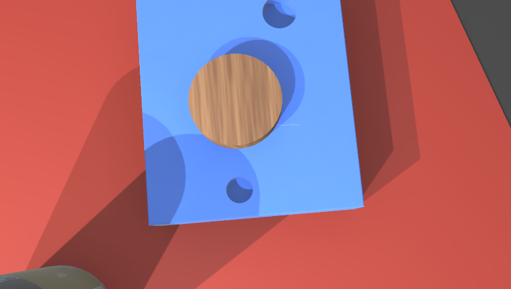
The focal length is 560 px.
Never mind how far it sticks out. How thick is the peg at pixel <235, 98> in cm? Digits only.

5.0

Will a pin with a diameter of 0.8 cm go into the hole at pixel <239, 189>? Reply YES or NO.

YES.

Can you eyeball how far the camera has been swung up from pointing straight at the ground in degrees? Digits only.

9

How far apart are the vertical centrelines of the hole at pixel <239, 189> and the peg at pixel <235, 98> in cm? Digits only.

4.8

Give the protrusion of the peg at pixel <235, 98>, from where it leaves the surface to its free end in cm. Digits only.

1.2

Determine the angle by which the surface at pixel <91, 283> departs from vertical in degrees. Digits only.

0

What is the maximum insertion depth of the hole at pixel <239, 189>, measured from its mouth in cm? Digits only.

0.8

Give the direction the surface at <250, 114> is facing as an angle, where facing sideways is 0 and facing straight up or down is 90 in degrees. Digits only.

90

